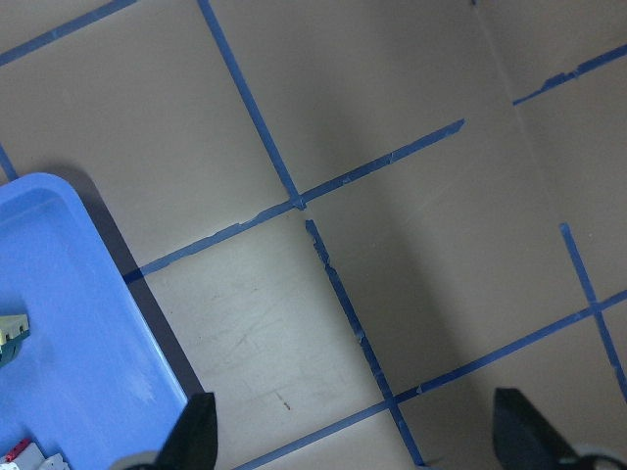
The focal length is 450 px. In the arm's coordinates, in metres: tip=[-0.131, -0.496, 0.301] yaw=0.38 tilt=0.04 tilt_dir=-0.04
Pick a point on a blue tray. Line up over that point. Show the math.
Blue tray: at (92, 389)
Spot straight below the gripper: (316, 256)
Error right in the image ≈ -0.235 m
Error up in the image ≈ -0.135 m
Image right, in the arm's axes = (cos(yaw), sin(yaw)) = (cos(0.38), sin(0.38)) = (0.929, 0.371)
Image up, in the arm's axes = (-sin(yaw), cos(yaw)) = (-0.371, 0.929)
Move = error right · image right + error up · image up = -0.235 · (0.929, 0.371) + (-0.135) · (-0.371, 0.929) = (-0.168, -0.213) m
New position = tip + move = (-0.131, -0.496) + (-0.168, -0.213) = (-0.299, -0.709) m
Length of the move = √((-0.168)² + (-0.213)²) = 0.271 m
Lined up to begin with (within 0.02 m)? 0.271 ≥ 0.02, so no
